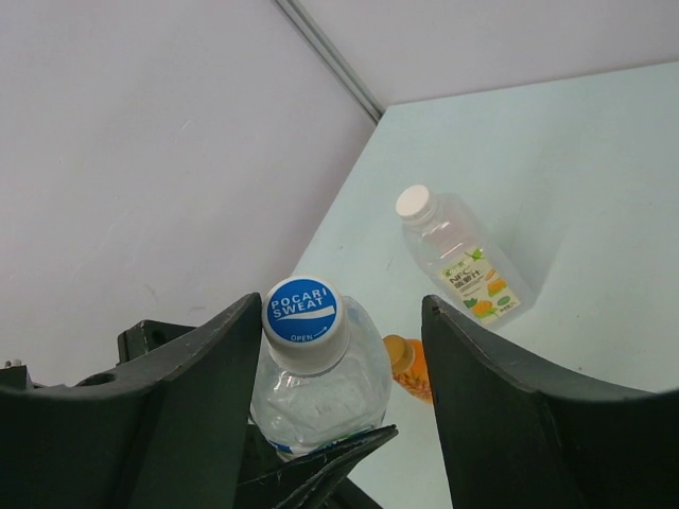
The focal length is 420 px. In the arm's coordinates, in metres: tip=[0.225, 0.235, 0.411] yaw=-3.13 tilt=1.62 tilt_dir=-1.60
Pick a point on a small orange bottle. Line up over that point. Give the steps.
Small orange bottle: at (406, 352)
Spot straight below the gripper: (340, 304)
Error right in the picture ~ -0.128 m (as if seen from straight overhead; perspective puts the point's pixel right of the landing spot)
Error up in the picture ~ 0.150 m (as if seen from straight overhead; perspective puts the point's pixel below the landing spot)
Picture right, in the arm's axes = (cos(yaw), sin(yaw)) = (cos(-3.13), sin(-3.13)) = (-1.000, -0.012)
Picture up, in the arm's axes = (-sin(yaw), cos(yaw)) = (0.012, -1.000)
Move = error right * picture right + error up * picture up = -0.128 * (-1.000, -0.012) + 0.150 * (0.012, -1.000) = (0.130, -0.148) m
Goal = tip + move = (0.225, 0.235) + (0.130, -0.148) = (0.355, 0.087) m
Length of the move = sqrt(0.130**2 + (-0.148)**2) = 0.197 m
Lined up to begin with (within 0.02 m)? 0.197 >= 0.02, so no
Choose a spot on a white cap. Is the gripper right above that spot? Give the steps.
White cap: at (302, 310)
Spot straight below the gripper: (340, 304)
Error right in the picture ~ -0.007 m
Error up in the picture ~ -0.005 m
Picture right, in the arm's axes = (cos(yaw), sin(yaw)) = (cos(-3.13), sin(-3.13)) = (-1.000, -0.012)
Picture up, in the arm's axes = (-sin(yaw), cos(yaw)) = (0.012, -1.000)
Move = error right * picture right + error up * picture up = -0.007 * (-1.000, -0.012) + (-0.005) * (0.012, -1.000) = (0.007, 0.005) m
Goal = tip + move = (0.225, 0.235) + (0.007, 0.005) = (0.232, 0.240) m
Length of the move = sqrt(0.007**2 + 0.005**2) = 0.009 m
Lined up (within 0.02 m)? 0.009 < 0.02, so yes
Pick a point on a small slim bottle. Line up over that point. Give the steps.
Small slim bottle: at (449, 244)
Spot straight below the gripper: (340, 304)
Error right in the picture ~ -0.028 m (as if seen from straight overhead; perspective puts the point's pixel right of the landing spot)
Error up in the picture ~ 0.205 m
Picture right, in the arm's axes = (cos(yaw), sin(yaw)) = (cos(-3.13), sin(-3.13)) = (-1.000, -0.012)
Picture up, in the arm's axes = (-sin(yaw), cos(yaw)) = (0.012, -1.000)
Move = error right * picture right + error up * picture up = -0.028 * (-1.000, -0.012) + 0.205 * (0.012, -1.000) = (0.030, -0.205) m
Goal = tip + move = (0.225, 0.235) + (0.030, -0.205) = (0.255, 0.030) m
Length of the move = sqrt(0.030**2 + (-0.205)**2) = 0.207 m
Lined up to begin with (within 0.02 m)? 0.207 >= 0.02, so no
